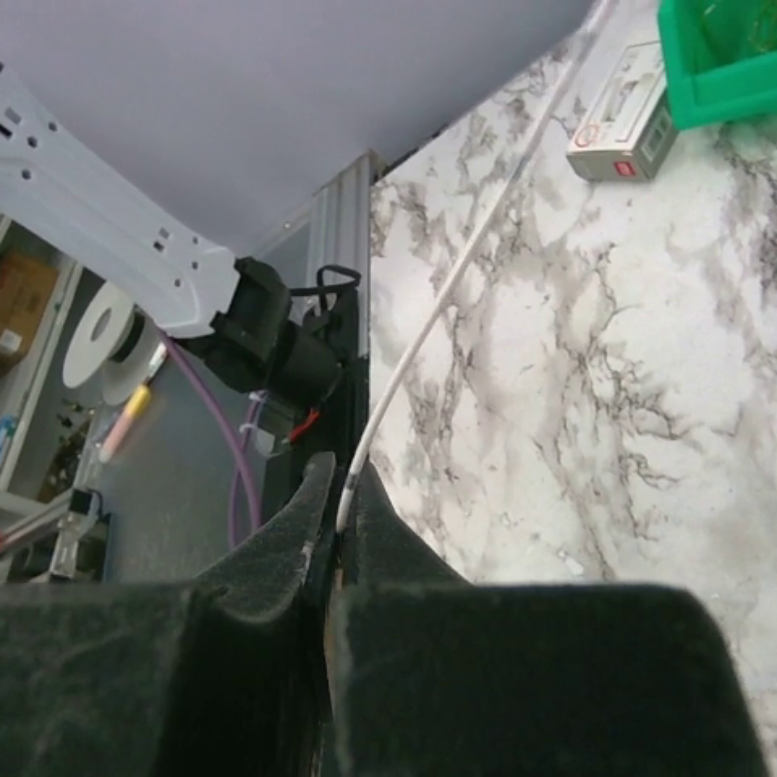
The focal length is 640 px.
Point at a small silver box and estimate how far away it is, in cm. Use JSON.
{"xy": [624, 138], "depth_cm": 40.5}
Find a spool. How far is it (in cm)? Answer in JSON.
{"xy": [117, 339], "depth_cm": 87.2}
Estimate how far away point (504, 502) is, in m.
0.393
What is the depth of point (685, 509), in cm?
31.6
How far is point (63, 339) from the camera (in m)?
2.335
